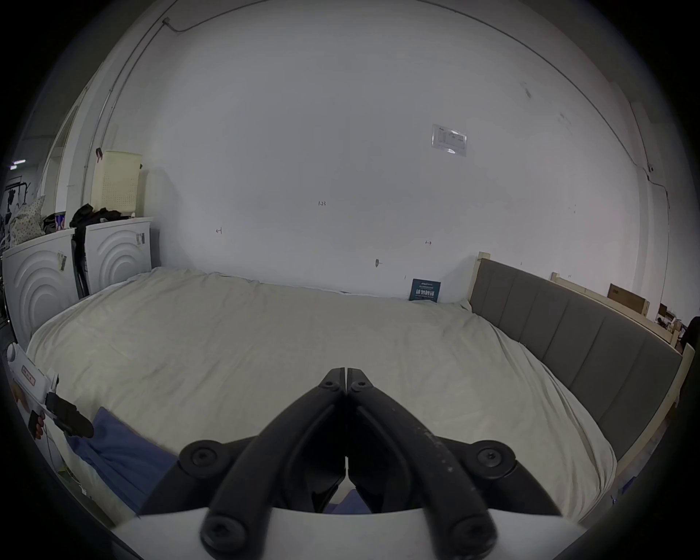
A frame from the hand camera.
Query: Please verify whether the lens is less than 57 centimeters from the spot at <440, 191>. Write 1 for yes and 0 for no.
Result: 0
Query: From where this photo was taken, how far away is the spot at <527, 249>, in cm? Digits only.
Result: 108.1
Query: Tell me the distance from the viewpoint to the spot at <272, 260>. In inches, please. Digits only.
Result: 45.1
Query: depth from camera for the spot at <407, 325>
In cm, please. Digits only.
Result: 79.7
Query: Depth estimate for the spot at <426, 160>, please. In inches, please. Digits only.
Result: 38.6
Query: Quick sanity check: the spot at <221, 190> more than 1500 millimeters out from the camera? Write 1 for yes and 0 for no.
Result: 0
